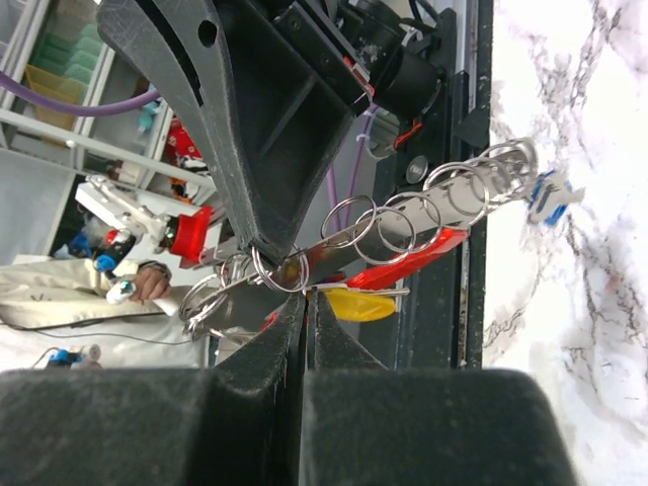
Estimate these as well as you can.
### Operator check: the yellow key left or right of TCP?
(A) right (B) left
A

